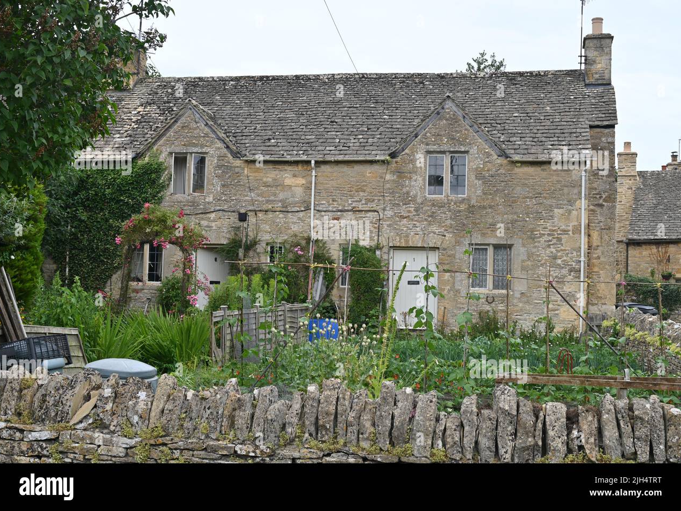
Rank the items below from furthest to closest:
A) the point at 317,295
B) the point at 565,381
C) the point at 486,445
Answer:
the point at 317,295 > the point at 565,381 > the point at 486,445

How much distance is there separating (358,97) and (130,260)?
8398mm

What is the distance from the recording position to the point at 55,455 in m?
5.07

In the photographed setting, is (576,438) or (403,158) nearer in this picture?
(576,438)

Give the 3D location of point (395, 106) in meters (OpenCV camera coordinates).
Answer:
(1.65, -4.44, 18.73)

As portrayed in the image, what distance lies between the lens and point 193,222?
17.3 m

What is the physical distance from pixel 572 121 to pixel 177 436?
15.3 metres

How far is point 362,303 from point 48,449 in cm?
1134

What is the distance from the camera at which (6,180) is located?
6.82 metres

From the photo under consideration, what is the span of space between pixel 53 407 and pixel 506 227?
13.3m

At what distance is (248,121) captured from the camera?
1870 centimetres

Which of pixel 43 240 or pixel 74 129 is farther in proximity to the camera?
pixel 43 240

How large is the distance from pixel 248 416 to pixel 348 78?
54.9 ft

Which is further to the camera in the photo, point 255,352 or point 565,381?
point 255,352

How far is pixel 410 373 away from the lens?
7.74 metres

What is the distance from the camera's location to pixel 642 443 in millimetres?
4594

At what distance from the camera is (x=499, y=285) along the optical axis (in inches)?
656

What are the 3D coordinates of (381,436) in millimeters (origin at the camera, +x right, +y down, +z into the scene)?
(315, 1370, 4770)

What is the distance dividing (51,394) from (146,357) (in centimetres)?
415

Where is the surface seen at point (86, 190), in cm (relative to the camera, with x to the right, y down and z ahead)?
(-696, -177, 1727)

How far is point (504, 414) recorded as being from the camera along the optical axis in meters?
4.66

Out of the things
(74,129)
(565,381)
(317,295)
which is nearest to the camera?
(565,381)

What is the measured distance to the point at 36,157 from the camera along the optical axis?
7211 mm
